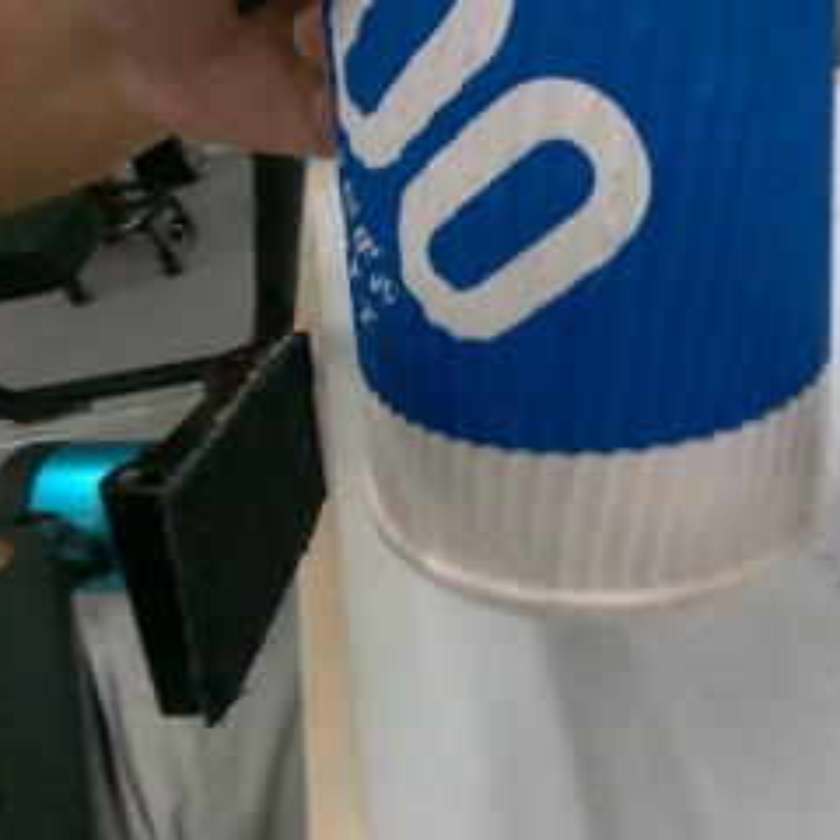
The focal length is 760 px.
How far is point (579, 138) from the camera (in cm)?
8.6
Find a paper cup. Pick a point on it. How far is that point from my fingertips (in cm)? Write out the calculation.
Where the fingertips would meet: pixel (592, 463), depth ≈ 11.2 cm
Paper cup: pixel (586, 145), depth ≈ 8.6 cm
Forward = object depth - fingertip depth = 8.6 - 11.2 = -2.6 cm
Right of the fingertips ≈ -0.3 cm
Down from the fingertips ≈ -3.7 cm
Straight-line distance = √(forward² + right² + down²) = √((-2.6)² + (-0.3)² + (-3.7)²) = 4.5 cm
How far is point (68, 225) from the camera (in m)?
0.367
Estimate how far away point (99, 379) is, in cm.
141.1
